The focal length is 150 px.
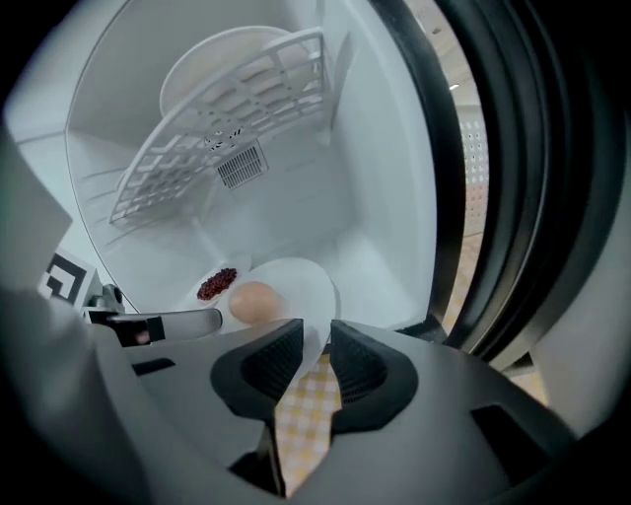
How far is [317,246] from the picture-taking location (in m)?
0.250

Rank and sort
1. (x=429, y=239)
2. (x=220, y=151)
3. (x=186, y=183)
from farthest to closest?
(x=186, y=183) → (x=220, y=151) → (x=429, y=239)

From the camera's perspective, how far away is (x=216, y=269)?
0.298 meters

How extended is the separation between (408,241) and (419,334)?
0.285 ft

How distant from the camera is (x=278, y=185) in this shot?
0.250 meters

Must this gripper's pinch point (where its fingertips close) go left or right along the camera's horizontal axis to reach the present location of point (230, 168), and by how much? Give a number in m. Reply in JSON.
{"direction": "left", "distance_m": 0.156}

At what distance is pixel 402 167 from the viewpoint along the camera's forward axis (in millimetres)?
61

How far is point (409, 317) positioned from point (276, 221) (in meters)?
0.255

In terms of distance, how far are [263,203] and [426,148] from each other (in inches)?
10.49

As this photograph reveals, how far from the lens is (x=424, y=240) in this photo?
0.067 metres

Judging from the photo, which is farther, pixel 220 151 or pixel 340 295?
pixel 220 151

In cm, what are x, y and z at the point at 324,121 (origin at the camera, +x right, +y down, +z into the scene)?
(1.2, -19.4, 19.0)

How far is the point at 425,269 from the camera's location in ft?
0.247

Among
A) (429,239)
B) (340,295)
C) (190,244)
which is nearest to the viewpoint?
(429,239)

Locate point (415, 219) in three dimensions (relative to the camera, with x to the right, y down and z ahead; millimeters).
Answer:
(50, -14, 67)

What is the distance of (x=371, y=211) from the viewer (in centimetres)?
15.2

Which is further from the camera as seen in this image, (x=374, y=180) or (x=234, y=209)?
(x=234, y=209)

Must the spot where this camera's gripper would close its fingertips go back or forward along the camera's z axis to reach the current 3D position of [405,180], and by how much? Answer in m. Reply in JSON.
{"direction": "back", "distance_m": 0.044}

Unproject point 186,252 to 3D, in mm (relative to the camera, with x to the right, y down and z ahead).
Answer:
(-279, 11, 260)

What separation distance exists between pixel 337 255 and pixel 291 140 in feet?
0.661

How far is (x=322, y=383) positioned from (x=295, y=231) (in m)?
0.238

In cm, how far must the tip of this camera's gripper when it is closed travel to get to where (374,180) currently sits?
11.8

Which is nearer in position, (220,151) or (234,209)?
(220,151)

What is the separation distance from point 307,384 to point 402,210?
7.04 inches

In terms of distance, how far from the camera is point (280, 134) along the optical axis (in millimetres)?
209

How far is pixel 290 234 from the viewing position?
28.5 cm

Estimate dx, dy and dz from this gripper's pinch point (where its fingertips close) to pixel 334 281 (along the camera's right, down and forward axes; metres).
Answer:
(0.027, -0.014, 0.055)
